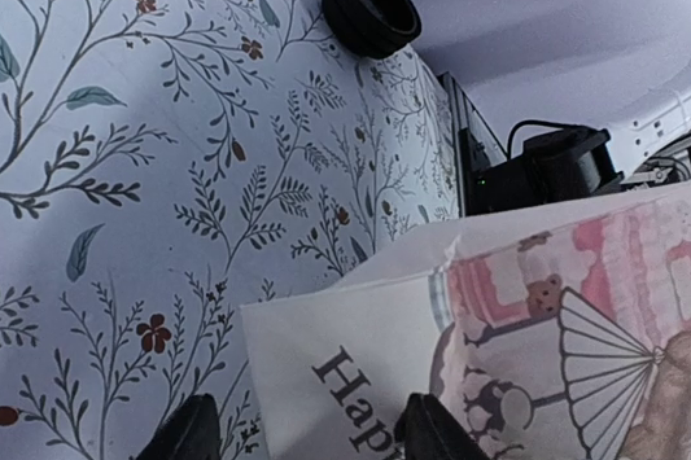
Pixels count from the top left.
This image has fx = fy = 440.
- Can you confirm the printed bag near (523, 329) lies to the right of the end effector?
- yes
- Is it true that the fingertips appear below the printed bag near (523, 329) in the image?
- Yes.
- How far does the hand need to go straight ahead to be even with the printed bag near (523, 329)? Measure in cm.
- The printed bag near (523, 329) is 1.0 cm ahead.
